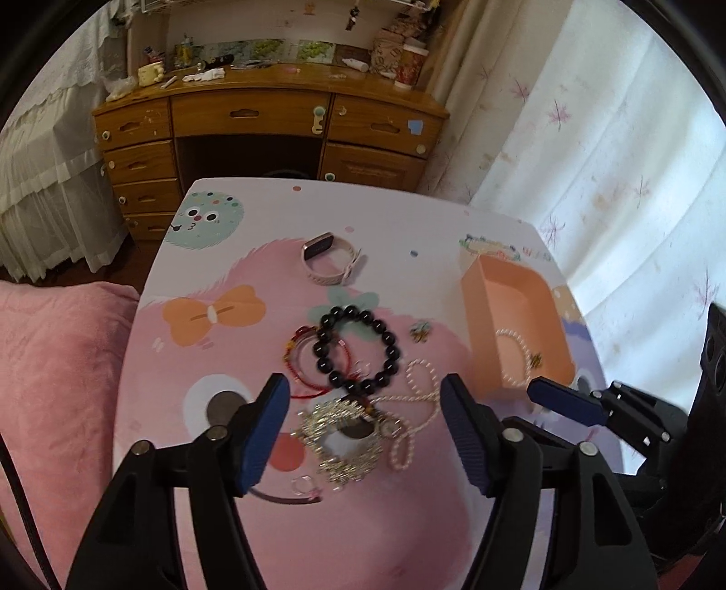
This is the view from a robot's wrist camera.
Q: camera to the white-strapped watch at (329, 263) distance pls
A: Around 32.1 centimeters.
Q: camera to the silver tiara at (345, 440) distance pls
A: Around 22.1 centimeters.
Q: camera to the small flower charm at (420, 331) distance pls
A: Around 28.5 centimeters.
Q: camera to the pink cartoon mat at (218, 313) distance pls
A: Around 25.5 centimeters.
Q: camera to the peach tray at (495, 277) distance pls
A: Around 36.4 centimeters.
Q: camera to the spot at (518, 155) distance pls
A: Around 44.7 centimeters.
